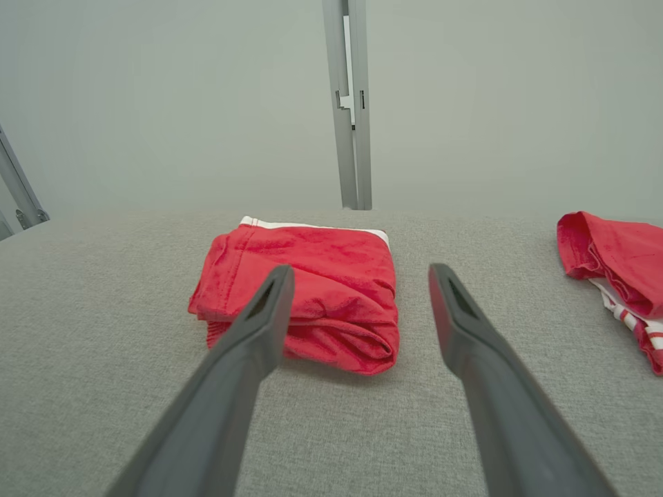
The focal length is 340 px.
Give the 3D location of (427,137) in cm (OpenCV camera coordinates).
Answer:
(20.3, -23.3, 70.2)

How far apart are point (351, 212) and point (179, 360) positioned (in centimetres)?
29.5

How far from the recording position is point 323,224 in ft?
1.470

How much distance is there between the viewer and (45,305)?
35.4 cm

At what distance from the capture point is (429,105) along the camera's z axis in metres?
0.673

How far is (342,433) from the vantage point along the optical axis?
0.682 ft

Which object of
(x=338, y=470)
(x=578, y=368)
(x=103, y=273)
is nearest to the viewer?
(x=338, y=470)

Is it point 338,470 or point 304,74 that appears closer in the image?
point 338,470

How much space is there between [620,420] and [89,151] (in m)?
1.202

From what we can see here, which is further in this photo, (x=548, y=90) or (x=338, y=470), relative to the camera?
(x=548, y=90)

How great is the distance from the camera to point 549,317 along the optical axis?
26.5cm

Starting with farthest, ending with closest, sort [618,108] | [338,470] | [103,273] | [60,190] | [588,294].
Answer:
[60,190] → [618,108] → [103,273] → [588,294] → [338,470]

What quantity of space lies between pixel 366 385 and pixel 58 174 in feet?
3.944

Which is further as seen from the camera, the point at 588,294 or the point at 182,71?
the point at 182,71

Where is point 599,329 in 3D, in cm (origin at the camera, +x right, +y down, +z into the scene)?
(20.8, 6.3, 24.9)

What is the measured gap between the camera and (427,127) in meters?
0.693

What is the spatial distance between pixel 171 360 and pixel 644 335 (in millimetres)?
348

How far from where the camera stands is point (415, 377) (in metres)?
0.232

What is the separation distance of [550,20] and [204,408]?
0.761 meters

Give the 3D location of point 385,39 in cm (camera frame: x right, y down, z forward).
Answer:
(10.4, -39.9, 63.6)

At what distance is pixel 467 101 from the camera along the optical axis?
64.9 cm

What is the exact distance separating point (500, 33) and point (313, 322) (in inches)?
25.30

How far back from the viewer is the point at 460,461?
186mm
